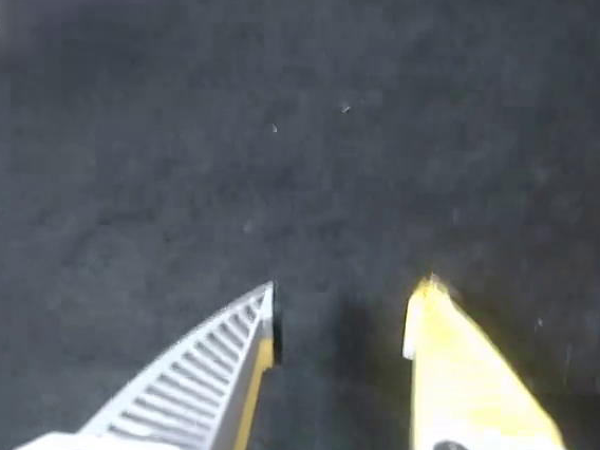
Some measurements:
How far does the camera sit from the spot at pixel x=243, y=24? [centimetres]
I'd estimate 16.1 cm.

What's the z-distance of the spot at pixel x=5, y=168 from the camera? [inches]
It's roughly 6.7 in from the lens.

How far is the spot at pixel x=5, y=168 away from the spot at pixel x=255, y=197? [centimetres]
Around 9.2 cm.

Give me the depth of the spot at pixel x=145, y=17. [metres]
Depth: 0.169 m.

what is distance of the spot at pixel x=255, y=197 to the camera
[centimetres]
Looks like 15.0 cm.

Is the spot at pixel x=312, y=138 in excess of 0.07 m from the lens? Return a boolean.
true

